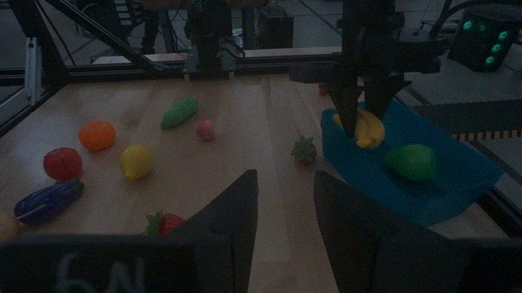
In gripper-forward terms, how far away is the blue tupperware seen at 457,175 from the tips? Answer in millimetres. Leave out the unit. 195
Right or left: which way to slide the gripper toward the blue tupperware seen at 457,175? right
